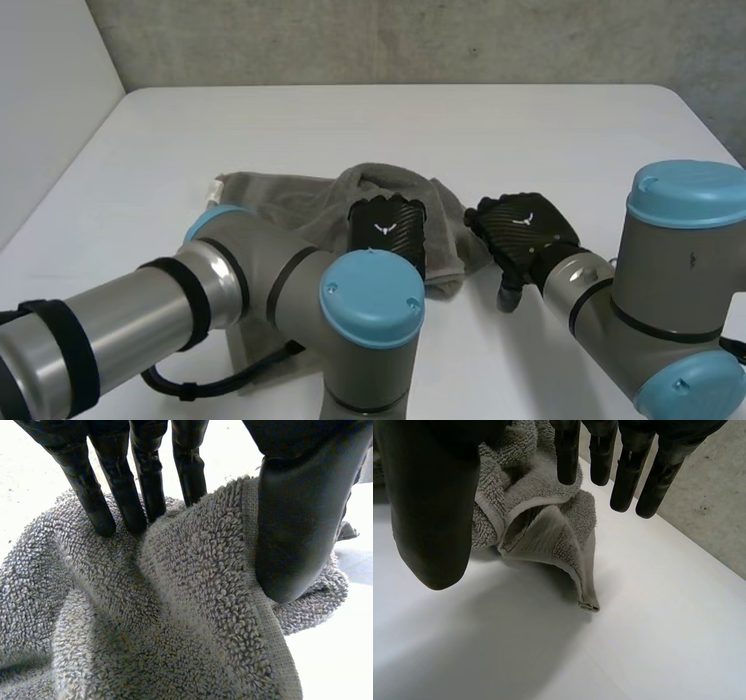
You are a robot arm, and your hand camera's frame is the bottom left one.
Verify: point 207,464 has smaller depth from the camera than point 13,491. no
How far from the camera would you say point 5,491 is? Round it. 53 cm
Give me the difference in range between point 233,430 and point 58,480, the first being farther. Round it. 14 cm
